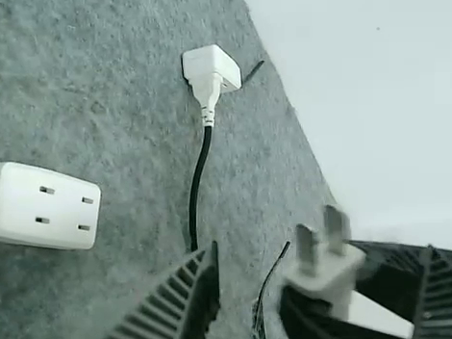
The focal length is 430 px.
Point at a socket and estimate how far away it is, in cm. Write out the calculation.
Position in the image: (31, 204)
Edge pixels: (22, 244), (32, 165)
Span in the image = √((32 - 22)² + (244 - 165)²) = 80 px
Actual span ≈ 3.0 cm
Depth = focal length × actual span / span in the image = 430 × 3.0 / 80 = 16.1 cm
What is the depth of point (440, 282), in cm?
10.4
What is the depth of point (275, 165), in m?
0.492
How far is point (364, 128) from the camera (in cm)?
59.3
